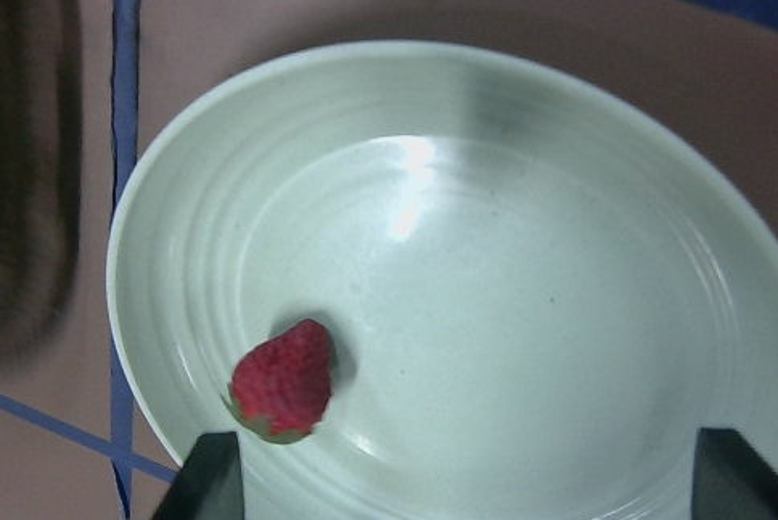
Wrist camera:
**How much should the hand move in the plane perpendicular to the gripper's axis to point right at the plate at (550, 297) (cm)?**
Right 2.5 cm / up 2.0 cm

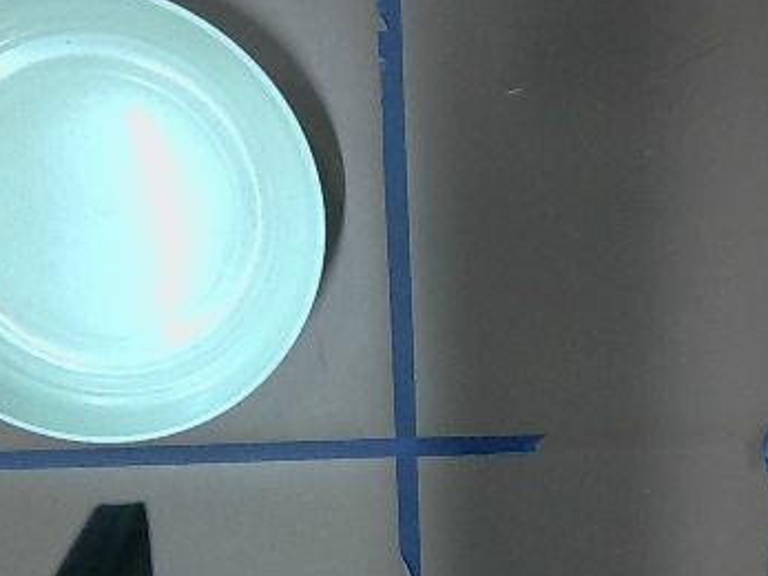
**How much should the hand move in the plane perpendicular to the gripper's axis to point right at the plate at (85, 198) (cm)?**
Left 14.7 cm / up 1.1 cm

